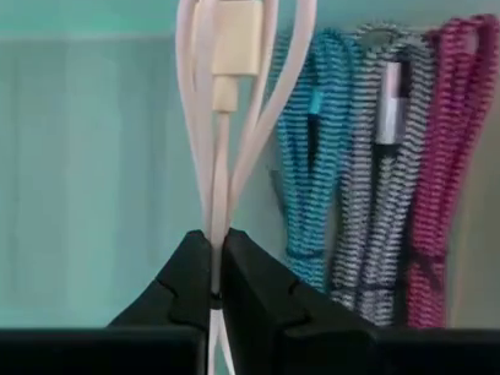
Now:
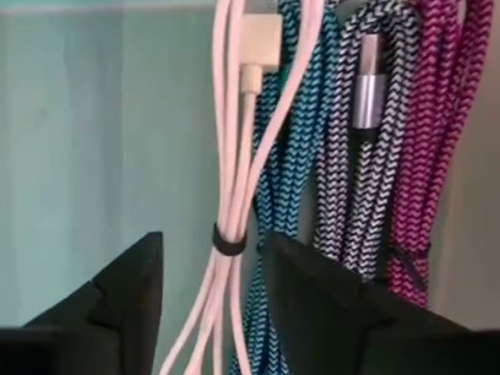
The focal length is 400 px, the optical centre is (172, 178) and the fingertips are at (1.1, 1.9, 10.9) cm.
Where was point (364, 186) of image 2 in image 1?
[385, 196]
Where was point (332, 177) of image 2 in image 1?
[356, 187]
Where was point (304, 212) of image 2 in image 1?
[331, 218]
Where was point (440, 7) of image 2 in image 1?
[453, 41]
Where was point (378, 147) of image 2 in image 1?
[398, 162]
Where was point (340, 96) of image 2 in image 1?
[365, 116]
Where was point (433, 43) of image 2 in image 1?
[448, 71]
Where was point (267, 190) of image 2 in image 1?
[297, 198]
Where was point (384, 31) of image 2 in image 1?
[405, 60]
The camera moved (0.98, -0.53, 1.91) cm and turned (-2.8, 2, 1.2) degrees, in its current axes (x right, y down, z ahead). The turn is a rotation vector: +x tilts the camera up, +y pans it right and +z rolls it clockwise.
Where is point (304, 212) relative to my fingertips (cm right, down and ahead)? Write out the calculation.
Match in image 1: (331, 218)
Lens distortion: small
Corrected for the turn = (331, 218) rotated by (2.8, -2, -1.2) degrees = (315, 195)
Shift in y = 195 − 212 = -17 px
Pixels from centre = 195 − 178 = 17 px
Depth = (focal length × move down − pixels from centre × move ahead) / shift = (400 × (-0.53) − 17 × 1.91) / (-17) = (-212 − 32.47) / (-17) = -244.47 / (-17) = 14.4 cm
Right of the camera = (x − centre x) × depth / focal length = (304 − 172) × 14.4 / 400 = 4.8 cm
Down from the camera = (y − centre y) × depth / focal length = (212 − 178) × 14.4 / 400 = 1.2 cm
From the fingertips = (right, down, depth) − fingertips = (4.8, 1.2, 14.4) − (1.1, 1.9, 10.9) = (3.7, -0.7, 3.5) cm
Between the fingers? no
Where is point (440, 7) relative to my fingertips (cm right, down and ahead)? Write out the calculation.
Match in image 1: (453, 41)
Lens distortion: small, but the parallax is too slight for a reliable depth
Estimated depth ≈ 11.1 cm
Right of the camera = (x − centre x) × depth / focal length = (440 − 172) × 11.1 / 400 = 7.4 cm
Down from the camera = (y − centre y) × depth / focal length = (7 − 178) × 11.1 / 400 = -4.7 cm
From the fingertips = (right, down, depth) − fingertips = (7.4, -4.7, 11.1) − (1.1, 1.9, 10.9) = (6.3, -6.6, 0.2) cm
Between the fingers? no
